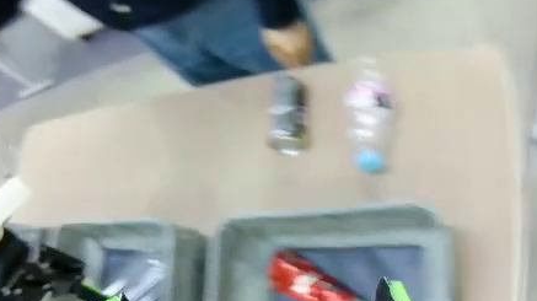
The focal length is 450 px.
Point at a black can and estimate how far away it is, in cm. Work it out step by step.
Location: (288, 113)
Endpoints: (288, 76), (288, 154)
Span in the image = 154 - 76 = 78 px
True span ≈ 11.9 cm
Distance from the camera = focal length * true span / span in the image = 450 * 11.9 / 78 = 68.7 cm
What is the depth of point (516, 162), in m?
0.488
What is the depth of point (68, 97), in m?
2.777
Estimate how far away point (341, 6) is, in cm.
186.2
